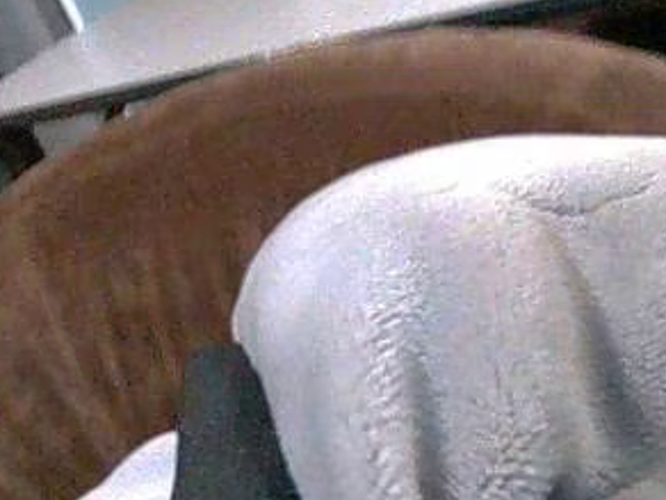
Need the closer of the spot at column 642, row 421 and the spot at column 131, row 380 to the camera. Tell me briefly. The spot at column 642, row 421, it seems.
i need the depth for the spot at column 44, row 256
Tell me briefly. The depth is 77.7 cm.
Compared with the spot at column 158, row 250, is the spot at column 329, row 492 closer to the camera? Answer yes or no. Yes.
camera to the spot at column 639, row 156 longer than camera to the spot at column 1, row 425? Answer yes or no. No.
Length of the straight line joining the spot at column 329, row 492 and the spot at column 639, row 156? Tell me briefly. Close to 3.8 cm.
